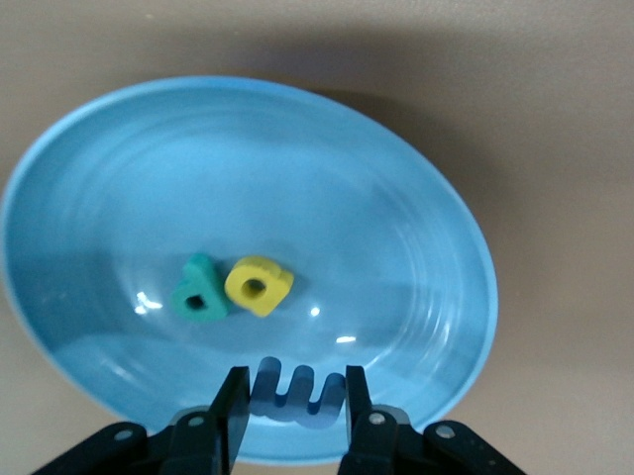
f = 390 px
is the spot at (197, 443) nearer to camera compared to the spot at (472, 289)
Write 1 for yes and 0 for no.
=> 1
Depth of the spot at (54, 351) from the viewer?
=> 6.9 inches
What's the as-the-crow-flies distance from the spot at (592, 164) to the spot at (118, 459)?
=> 7.0 inches
